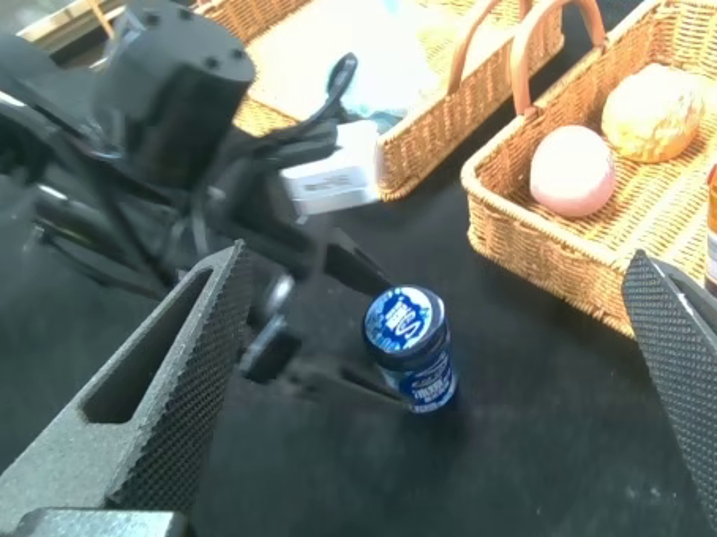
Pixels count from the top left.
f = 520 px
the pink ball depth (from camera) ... 38.3 cm
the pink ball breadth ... 6.0 cm
